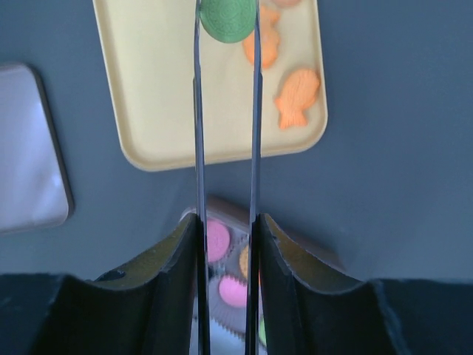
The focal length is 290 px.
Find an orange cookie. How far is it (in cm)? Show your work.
Pixel: (298, 96)
Opposite edges: (284, 128), (307, 69)
Apparent size = sqrt((307 - 284)**2 + (128 - 69)**2) = 63 px
True size ~ 6.1 cm
Distance = focal length * true size / apparent size = 290 * 6.1 / 63 = 28.1 cm
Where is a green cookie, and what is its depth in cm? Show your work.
Pixel: (227, 20)
Opposite edges: (201, 21), (254, 21)
Apparent size = 254 - 201 = 53 px
True size ~ 3.3 cm
Distance = focal length * true size / apparent size = 290 * 3.3 / 53 = 18.1 cm
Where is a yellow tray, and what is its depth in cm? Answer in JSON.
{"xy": [146, 35], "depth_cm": 30.4}
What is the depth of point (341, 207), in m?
0.317
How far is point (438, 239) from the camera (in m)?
0.313
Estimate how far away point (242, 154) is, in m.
0.312
